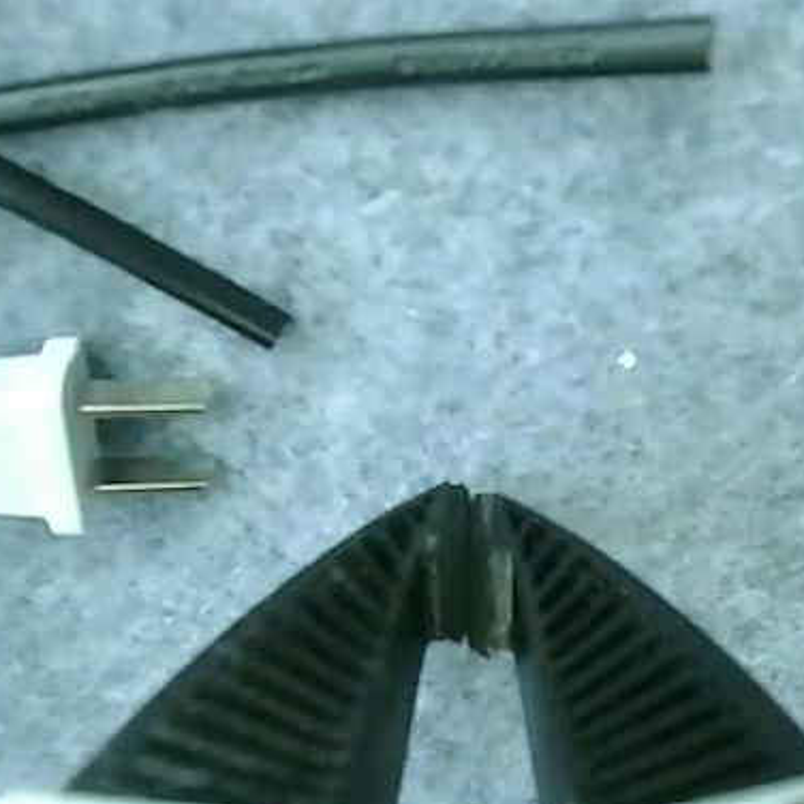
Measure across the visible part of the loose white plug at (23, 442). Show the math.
Physical size ≈ 2.0 cm
Opposite edges: (23, 356), (23, 518)
Size in the image = 518 − 356 = 162 px
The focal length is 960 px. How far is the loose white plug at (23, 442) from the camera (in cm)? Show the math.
Distance from the camera = focal length × physical size / size in the image = 960 × 2.0 / 162 = 11.9 cm
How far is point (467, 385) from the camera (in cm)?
12.3
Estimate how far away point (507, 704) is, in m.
0.149
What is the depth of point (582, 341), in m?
0.118
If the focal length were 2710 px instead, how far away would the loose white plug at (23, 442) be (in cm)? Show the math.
Distance from the camera = focal length × physical size / size in the image = 2710 × 2.0 / 162 = 33.5 cm
